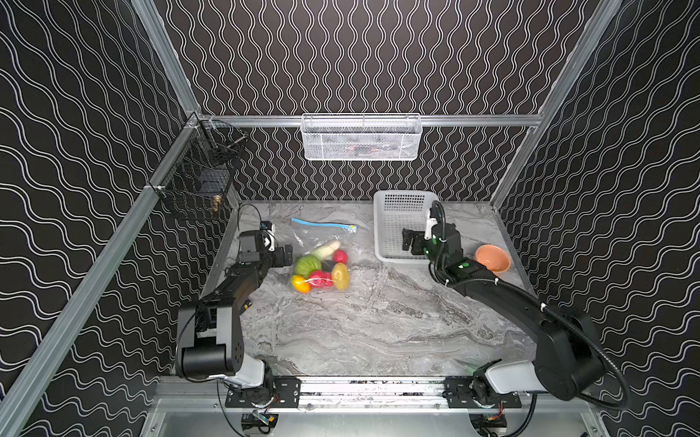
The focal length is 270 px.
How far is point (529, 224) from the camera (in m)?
1.037
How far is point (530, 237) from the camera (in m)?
1.032
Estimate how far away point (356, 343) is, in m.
0.848
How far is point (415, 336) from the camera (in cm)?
86.0
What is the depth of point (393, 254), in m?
1.050
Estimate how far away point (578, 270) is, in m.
0.799
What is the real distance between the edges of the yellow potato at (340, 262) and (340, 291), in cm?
9.6
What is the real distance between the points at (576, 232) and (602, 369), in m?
0.497
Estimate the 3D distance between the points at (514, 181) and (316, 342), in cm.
100.8
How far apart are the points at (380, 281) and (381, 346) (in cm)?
22.7
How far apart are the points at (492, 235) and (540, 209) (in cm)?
20.1
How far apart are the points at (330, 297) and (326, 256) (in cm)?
15.7
